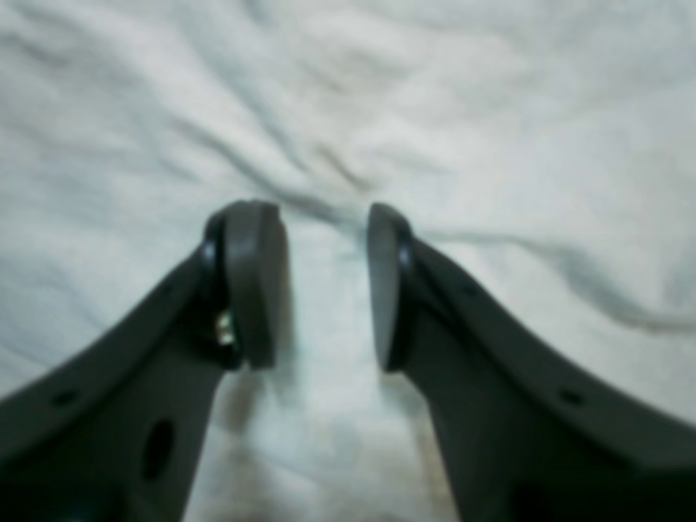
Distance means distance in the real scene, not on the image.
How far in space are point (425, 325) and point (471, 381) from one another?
0.020 m

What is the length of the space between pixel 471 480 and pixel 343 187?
0.085 metres

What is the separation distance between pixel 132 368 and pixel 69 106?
0.101 meters

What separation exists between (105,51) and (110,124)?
2.1cm

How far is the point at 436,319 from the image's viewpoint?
0.086 meters

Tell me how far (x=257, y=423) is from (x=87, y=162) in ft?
0.338

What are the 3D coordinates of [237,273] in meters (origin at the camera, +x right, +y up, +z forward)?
(-0.025, -0.003, 0.089)

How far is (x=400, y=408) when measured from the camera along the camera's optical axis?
13.4 centimetres

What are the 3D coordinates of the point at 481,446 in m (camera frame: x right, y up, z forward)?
(0.023, -0.033, 0.072)

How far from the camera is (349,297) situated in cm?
12.9

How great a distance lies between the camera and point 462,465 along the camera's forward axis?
80 millimetres

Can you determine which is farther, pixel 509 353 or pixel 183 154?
pixel 183 154

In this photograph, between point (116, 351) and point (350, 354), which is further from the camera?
point (350, 354)

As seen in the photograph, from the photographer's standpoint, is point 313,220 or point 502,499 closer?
point 502,499

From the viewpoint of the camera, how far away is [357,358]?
131 mm

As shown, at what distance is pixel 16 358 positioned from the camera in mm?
130

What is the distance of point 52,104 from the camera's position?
0.118 metres

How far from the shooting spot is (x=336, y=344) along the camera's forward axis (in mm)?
130

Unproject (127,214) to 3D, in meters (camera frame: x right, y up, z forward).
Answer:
(-0.072, 0.015, 0.125)

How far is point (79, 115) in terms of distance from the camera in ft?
0.391

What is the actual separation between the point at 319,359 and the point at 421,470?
2.11 inches
